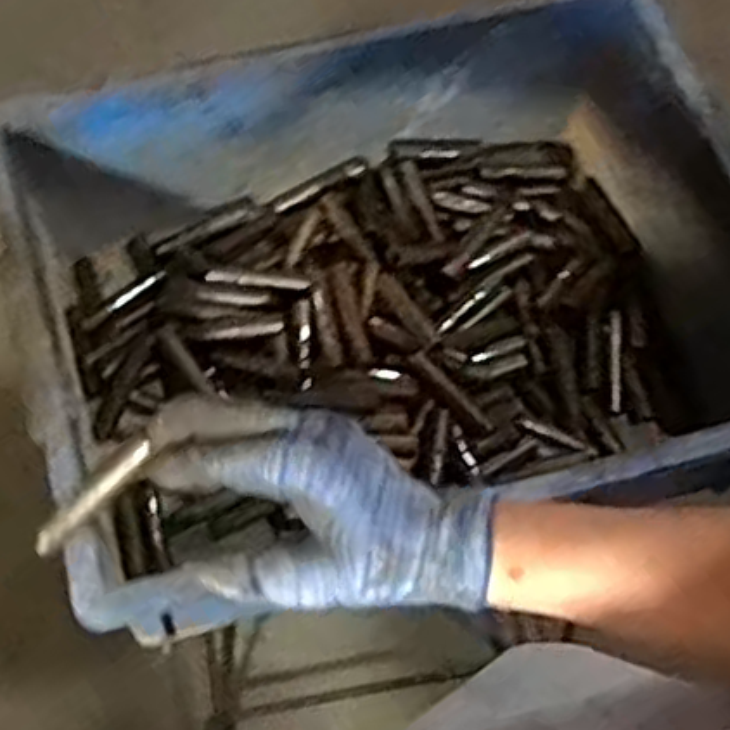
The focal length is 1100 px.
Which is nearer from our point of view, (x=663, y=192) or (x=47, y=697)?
(x=663, y=192)

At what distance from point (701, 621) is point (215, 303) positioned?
46.1 centimetres

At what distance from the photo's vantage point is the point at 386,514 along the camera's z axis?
46.8 centimetres

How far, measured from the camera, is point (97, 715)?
4.602ft

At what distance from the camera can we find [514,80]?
2.774 feet

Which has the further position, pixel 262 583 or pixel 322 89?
pixel 322 89

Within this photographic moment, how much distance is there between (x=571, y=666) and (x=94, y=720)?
0.99m

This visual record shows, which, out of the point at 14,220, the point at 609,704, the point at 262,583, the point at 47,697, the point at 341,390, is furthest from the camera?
the point at 47,697

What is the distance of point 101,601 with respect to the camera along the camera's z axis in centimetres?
59.1

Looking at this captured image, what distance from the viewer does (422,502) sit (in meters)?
0.48

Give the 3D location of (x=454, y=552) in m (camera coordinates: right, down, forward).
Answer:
(0.038, 0.080, 0.469)

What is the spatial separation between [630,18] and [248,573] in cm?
52.8

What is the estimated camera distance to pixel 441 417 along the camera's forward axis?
78.3 cm

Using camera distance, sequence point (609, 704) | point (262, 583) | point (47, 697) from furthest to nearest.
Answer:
point (47, 697) → point (609, 704) → point (262, 583)

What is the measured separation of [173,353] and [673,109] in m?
0.39

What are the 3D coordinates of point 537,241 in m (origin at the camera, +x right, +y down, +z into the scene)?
(0.132, -0.095, 0.860)

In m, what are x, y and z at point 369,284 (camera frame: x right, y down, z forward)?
(0.003, -0.059, 0.810)

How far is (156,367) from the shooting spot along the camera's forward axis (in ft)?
2.62

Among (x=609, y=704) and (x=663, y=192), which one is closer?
(x=609, y=704)

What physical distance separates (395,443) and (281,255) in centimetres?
18.9

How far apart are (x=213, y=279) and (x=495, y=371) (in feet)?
0.71

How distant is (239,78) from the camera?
0.77 meters

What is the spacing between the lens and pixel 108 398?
805mm
